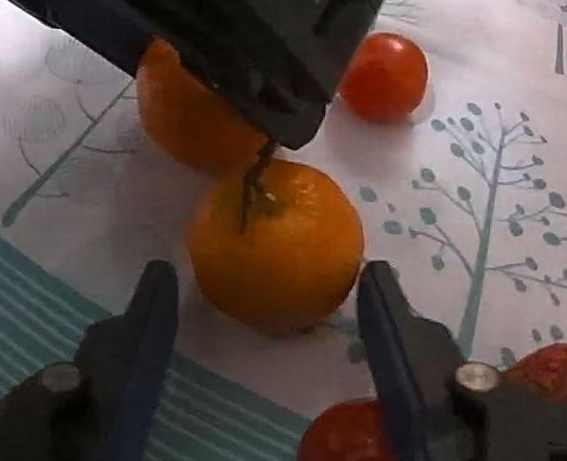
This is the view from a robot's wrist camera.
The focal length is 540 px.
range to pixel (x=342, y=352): 5.2 in.
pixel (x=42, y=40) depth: 7.1 in.
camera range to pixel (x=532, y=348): 5.3 in.
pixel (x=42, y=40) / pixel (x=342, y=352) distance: 6.1 in.
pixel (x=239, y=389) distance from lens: 4.9 in.
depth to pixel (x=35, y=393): 2.9 in.
